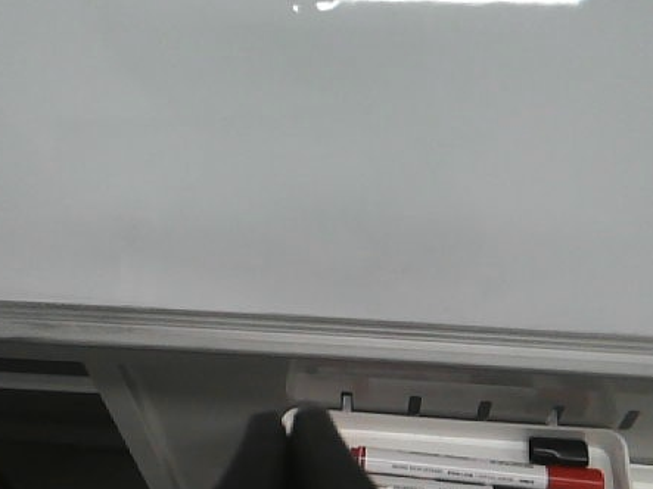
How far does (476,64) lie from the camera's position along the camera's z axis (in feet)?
0.904

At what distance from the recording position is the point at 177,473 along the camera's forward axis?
516mm

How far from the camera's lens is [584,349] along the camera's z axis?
306 millimetres

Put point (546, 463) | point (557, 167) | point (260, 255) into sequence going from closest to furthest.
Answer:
point (557, 167) < point (260, 255) < point (546, 463)

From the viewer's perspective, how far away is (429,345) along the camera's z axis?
310 millimetres

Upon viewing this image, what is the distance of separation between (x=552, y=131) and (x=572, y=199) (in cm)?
2.8

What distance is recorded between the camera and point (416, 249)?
11.82 inches

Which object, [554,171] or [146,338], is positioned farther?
[146,338]

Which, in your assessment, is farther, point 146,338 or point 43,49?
point 146,338

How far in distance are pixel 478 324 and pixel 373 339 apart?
4.4 centimetres

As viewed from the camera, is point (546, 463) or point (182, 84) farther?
point (546, 463)

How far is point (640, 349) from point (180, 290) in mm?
195

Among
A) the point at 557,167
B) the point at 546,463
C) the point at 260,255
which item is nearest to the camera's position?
the point at 557,167

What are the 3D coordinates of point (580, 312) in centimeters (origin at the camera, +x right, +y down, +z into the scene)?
(10.4, 2.8, 30.3)

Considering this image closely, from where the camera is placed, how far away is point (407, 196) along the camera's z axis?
0.293 m

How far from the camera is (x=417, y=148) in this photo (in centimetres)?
28.7

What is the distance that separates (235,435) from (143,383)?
0.080 meters

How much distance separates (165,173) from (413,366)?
0.135 metres

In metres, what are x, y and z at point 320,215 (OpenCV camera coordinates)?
(-0.002, -0.012, 0.299)

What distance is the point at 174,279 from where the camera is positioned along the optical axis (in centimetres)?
31.4

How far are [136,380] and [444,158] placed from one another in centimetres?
23.5

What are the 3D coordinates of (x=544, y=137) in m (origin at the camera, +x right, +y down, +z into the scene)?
(0.083, -0.041, 0.282)

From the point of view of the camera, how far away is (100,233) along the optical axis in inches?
12.22
